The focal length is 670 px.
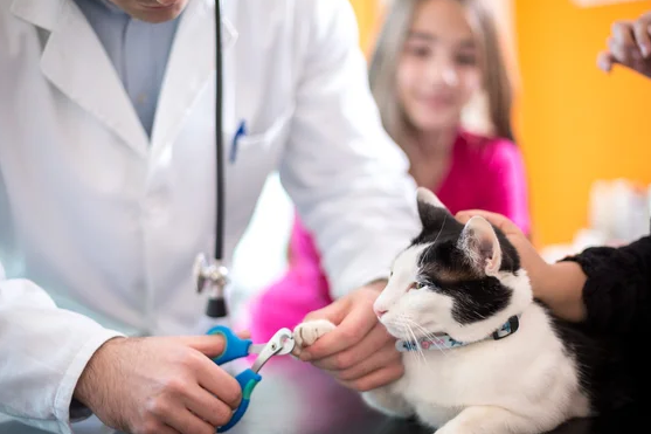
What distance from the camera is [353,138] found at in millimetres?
999

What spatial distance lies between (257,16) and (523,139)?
2.13m

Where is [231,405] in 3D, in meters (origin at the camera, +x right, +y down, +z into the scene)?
(-0.09, 0.17, 0.61)

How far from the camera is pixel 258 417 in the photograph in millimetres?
679

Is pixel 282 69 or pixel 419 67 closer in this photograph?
pixel 282 69

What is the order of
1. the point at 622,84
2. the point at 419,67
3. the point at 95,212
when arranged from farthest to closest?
the point at 622,84, the point at 419,67, the point at 95,212

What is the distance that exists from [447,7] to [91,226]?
1096 mm

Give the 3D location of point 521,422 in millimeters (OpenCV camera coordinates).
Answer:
(176, 184, 598)

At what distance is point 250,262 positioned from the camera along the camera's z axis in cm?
210

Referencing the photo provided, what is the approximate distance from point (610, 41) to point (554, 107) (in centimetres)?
203

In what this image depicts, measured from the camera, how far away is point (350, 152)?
3.25ft

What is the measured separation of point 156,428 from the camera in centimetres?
59

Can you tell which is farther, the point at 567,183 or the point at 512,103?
the point at 567,183

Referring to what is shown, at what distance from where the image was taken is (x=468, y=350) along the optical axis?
626 millimetres

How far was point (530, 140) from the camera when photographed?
2.86 meters

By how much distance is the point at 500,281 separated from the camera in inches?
24.0

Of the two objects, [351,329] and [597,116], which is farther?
[597,116]

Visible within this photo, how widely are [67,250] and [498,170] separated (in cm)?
110

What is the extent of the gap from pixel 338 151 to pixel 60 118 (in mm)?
385

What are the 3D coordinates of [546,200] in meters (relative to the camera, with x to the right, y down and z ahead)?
(0.93, -0.07, 2.82)

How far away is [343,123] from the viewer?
3.29 feet

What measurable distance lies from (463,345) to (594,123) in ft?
7.42

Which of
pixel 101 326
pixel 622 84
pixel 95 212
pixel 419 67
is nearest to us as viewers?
pixel 101 326
